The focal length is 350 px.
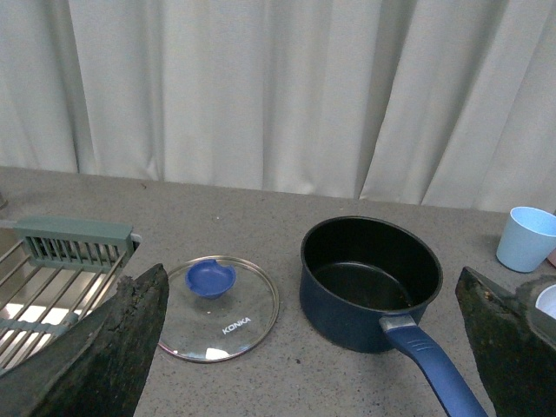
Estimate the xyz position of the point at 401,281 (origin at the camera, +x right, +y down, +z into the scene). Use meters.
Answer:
(0.178, 0.098, 0.496)

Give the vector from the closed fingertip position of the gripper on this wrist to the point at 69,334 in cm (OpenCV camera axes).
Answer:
(-5.2, 0.6, -3.2)

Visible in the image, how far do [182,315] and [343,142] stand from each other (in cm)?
40.5

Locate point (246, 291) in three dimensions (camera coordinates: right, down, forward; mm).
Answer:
(-43, 107, 479)

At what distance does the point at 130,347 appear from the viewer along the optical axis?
0.078m

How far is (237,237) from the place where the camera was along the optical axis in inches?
22.93

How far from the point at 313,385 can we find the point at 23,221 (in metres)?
0.546

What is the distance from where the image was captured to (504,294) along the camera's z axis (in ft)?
0.275

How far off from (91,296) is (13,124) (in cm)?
42.0

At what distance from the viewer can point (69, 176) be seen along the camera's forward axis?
720 mm

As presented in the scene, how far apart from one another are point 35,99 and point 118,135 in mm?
160

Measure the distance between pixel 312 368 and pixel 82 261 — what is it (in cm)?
44.9

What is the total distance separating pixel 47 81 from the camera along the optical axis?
0.625 m

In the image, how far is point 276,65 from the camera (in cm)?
59.0

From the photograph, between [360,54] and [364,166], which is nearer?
[360,54]

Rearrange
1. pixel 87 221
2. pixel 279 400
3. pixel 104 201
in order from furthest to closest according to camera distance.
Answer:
pixel 104 201 → pixel 87 221 → pixel 279 400

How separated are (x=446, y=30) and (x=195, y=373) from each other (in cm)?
59.6

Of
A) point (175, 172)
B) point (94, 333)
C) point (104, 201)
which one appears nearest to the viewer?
point (94, 333)

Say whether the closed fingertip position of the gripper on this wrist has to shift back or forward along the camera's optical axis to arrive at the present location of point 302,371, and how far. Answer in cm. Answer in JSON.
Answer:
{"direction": "forward", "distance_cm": 28.3}

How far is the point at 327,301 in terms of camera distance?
0.383 meters

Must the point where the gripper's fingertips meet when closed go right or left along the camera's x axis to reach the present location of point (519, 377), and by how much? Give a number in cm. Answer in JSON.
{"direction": "right", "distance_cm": 4.3}

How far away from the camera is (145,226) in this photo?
0.596 metres

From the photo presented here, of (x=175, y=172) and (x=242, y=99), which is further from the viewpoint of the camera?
(x=175, y=172)

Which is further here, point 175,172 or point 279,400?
point 175,172

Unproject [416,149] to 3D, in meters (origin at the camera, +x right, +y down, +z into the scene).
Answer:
(0.260, -0.120, 0.646)

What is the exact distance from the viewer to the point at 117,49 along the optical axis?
57.7 cm

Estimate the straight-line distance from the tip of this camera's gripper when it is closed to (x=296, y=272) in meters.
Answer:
0.423
